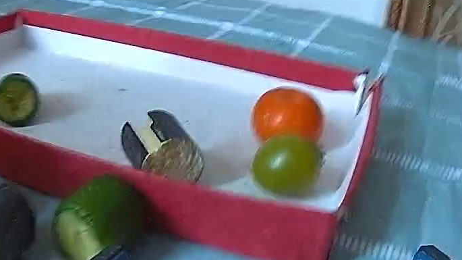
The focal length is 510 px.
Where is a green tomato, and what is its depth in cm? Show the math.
Pixel: (285, 162)
Edges: (255, 154), (318, 175)
Span in the image = sqrt((318 - 255)^2 + (175 - 154)^2) = 66 px
Physical span ≈ 3.4 cm
Distance from the camera = focal length * physical span / span in the image = 510 * 3.4 / 66 = 26.3 cm
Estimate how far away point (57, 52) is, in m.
0.402
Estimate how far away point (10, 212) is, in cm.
17.7
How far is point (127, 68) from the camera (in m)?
0.386
